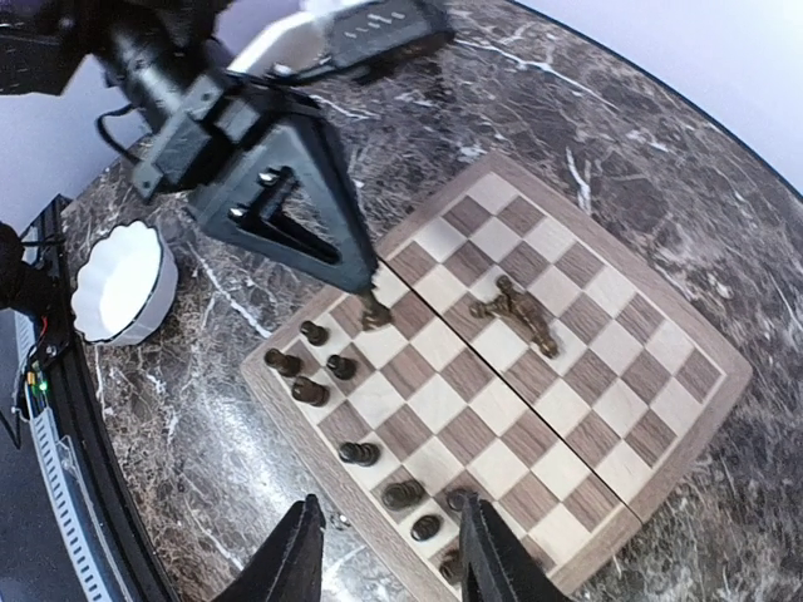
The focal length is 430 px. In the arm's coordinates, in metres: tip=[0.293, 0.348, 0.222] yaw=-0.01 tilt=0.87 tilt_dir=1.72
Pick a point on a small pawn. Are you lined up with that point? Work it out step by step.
Small pawn: at (424, 529)
Going straight down, the gripper lands at: (445, 493)
Offset right in the image ~ -0.013 m
Offset up in the image ~ -0.023 m
Image right, in the arm's axes = (cos(yaw), sin(yaw)) = (cos(-0.01), sin(-0.01)) = (1.000, -0.010)
Image up, in the arm's axes = (-sin(yaw), cos(yaw)) = (0.010, 1.000)
Move = offset right * image right + offset up * image up = -0.013 * (1.000, -0.010) + (-0.023) * (0.010, 1.000) = (-0.013, -0.023) m
New position = tip + move = (0.293, 0.348) + (-0.013, -0.023) = (0.280, 0.325) m
Length of the move = sqrt((-0.013)**2 + (-0.023)**2) = 0.026 m
Lined up (within 0.02 m)? 0.026 >= 0.02, so no
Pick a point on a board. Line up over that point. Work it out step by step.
Board: at (579, 439)
Going straight down, the gripper lands at: (445, 493)
Offset right in the image ~ 0.090 m
Offset up in the image ~ 0.029 m
Image right, in the arm's axes = (cos(yaw), sin(yaw)) = (cos(-0.01), sin(-0.01)) = (1.000, -0.010)
Image up, in the arm's axes = (-sin(yaw), cos(yaw)) = (0.010, 1.000)
Move = offset right * image right + offset up * image up = 0.090 * (1.000, -0.010) + 0.029 * (0.010, 1.000) = (0.090, 0.028) m
New position = tip + move = (0.293, 0.348) + (0.090, 0.028) = (0.383, 0.376) m
Length of the move = sqrt(0.090**2 + 0.028**2) = 0.094 m
Lined up before the move (within 0.02 m)? 0.094 >= 0.02, so no
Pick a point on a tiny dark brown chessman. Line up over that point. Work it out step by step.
Tiny dark brown chessman: at (285, 364)
Going straight down, the gripper lands at: (445, 493)
Offset right in the image ~ -0.111 m
Offset up in the image ~ 0.090 m
Image right, in the arm's axes = (cos(yaw), sin(yaw)) = (cos(-0.01), sin(-0.01)) = (1.000, -0.010)
Image up, in the arm's axes = (-sin(yaw), cos(yaw)) = (0.010, 1.000)
Move = offset right * image right + offset up * image up = -0.111 * (1.000, -0.010) + 0.090 * (0.010, 1.000) = (-0.110, 0.091) m
New position = tip + move = (0.293, 0.348) + (-0.110, 0.091) = (0.183, 0.439) m
Length of the move = sqrt((-0.110)**2 + 0.091**2) = 0.143 m
Lined up before the move (within 0.02 m)? 0.143 >= 0.02, so no
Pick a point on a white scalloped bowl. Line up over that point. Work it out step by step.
White scalloped bowl: at (123, 295)
Going straight down, the gripper lands at: (445, 493)
Offset right in the image ~ -0.337 m
Offset up in the image ~ 0.180 m
Image right, in the arm's axes = (cos(yaw), sin(yaw)) = (cos(-0.01), sin(-0.01)) = (1.000, -0.010)
Image up, in the arm's axes = (-sin(yaw), cos(yaw)) = (0.010, 1.000)
Move = offset right * image right + offset up * image up = -0.337 * (1.000, -0.010) + 0.180 * (0.010, 1.000) = (-0.335, 0.183) m
New position = tip + move = (0.293, 0.348) + (-0.335, 0.183) = (-0.042, 0.531) m
Length of the move = sqrt((-0.335)**2 + 0.183**2) = 0.382 m
Lined up before the move (within 0.02 m)? 0.382 >= 0.02, so no
